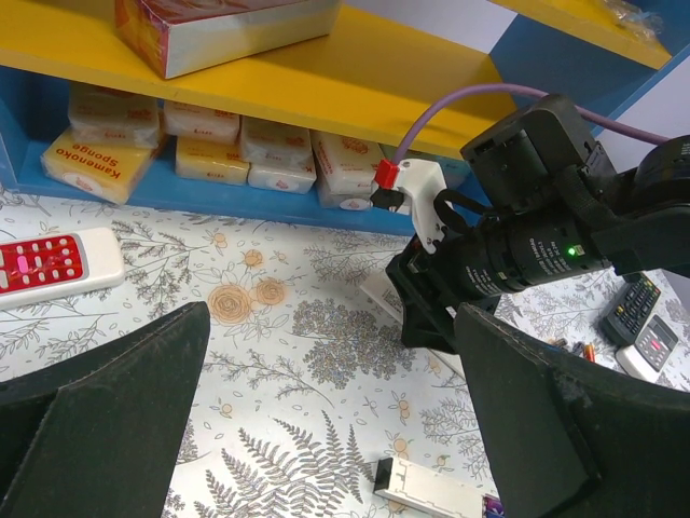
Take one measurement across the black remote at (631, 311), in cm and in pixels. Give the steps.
Real span: about 5.4 cm
Opposite edges: (614, 300), (646, 321)
Span in pixels = sqrt((646 - 614)^2 + (321 - 300)^2) = 38 px
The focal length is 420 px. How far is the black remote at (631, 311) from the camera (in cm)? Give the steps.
Depth = focal length * real span / span in pixels = 420 * 5.4 / 38 = 59.7 cm
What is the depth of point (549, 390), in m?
0.08
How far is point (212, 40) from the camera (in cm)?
30.1
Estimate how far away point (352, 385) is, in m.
0.39
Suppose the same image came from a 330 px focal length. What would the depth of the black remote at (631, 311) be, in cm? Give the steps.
Depth = focal length * real span / span in pixels = 330 * 5.4 / 38 = 46.9 cm
